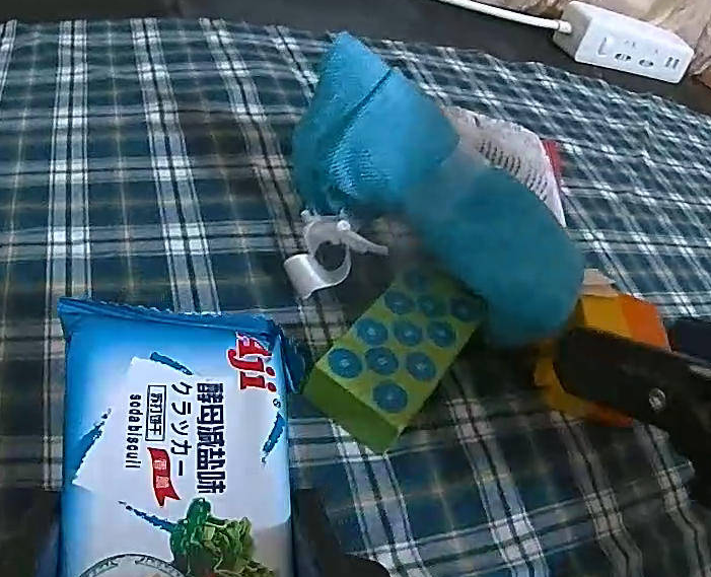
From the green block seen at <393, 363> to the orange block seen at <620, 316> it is 8.2 cm.
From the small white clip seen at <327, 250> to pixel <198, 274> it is 4.7 cm.
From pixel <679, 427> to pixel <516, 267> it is 6.8 cm.
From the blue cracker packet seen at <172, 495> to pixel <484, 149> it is 19.8 cm.
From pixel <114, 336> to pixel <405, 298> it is 9.6 cm.
